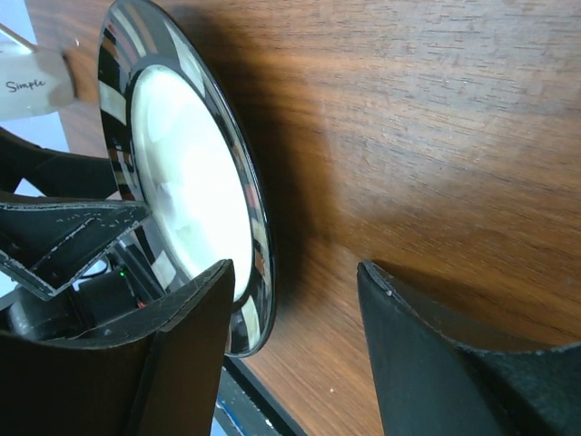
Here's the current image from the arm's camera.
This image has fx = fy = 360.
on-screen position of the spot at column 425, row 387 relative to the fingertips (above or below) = below
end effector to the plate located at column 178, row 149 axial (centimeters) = 11
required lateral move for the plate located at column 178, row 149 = left
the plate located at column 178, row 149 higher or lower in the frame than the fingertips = higher
